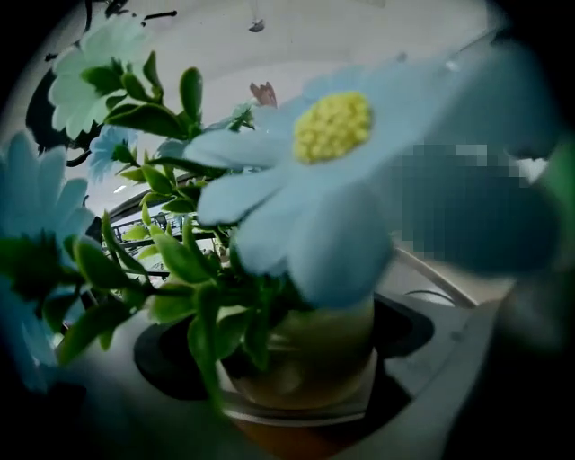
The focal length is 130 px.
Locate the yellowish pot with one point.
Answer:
[310,349]

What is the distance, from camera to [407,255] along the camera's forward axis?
20.0 cm
